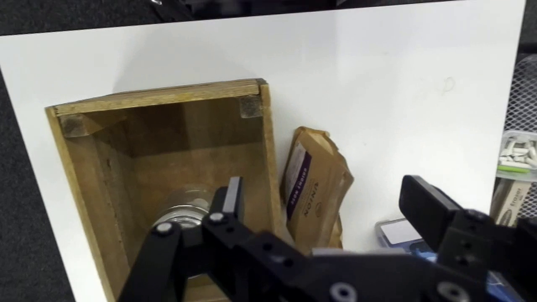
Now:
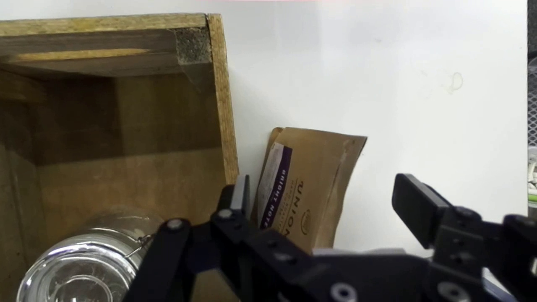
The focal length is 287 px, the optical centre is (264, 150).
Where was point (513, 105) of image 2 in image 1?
[495, 102]
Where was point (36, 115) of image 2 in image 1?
[127, 122]
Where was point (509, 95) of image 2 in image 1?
[493, 94]
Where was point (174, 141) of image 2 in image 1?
[224, 138]
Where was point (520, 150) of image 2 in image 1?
[496, 138]
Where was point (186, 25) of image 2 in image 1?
[246, 94]
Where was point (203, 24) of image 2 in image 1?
[257, 92]
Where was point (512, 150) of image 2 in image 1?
[489, 138]
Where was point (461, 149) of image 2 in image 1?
[446, 139]
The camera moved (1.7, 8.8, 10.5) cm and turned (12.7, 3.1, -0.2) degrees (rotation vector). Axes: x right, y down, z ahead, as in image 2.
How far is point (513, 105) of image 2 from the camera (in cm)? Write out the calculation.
In image 1: (495, 102)
Lens distortion: small
Corrected for the turn = (495, 102) rotated by (-12.7, -3.1, 0.2) degrees = (468, 167)
Shift in y = 167 - 105 = 62 px
Pixels from centre = 167 - 150 = 17 px
Depth = (focal length · move down - pixels from centre · move ahead) / shift = (287 · 8.8 - 17 · 10.5) / 62 = (2525.6 - 178.5) / 62 = 2347.1 / 62 = 37.9 cm
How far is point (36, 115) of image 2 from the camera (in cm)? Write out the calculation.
In image 1: (127, 122)
Lens distortion: small
Corrected for the turn = (127, 122) rotated by (-12.7, -3.1, 0.2) degrees = (107, 185)
Shift in x = 107 - 36 = 71 px
Pixels from centre = 107 - 264 = -157 px
Depth = (focal length · move right - pixels from centre · move ahead) / shift = (287 · 1.7 - (-157) · 10.5) / 71 = (487.9 - (-1648.5)) / 71 = 2136.4 / 71 = 30.1 cm
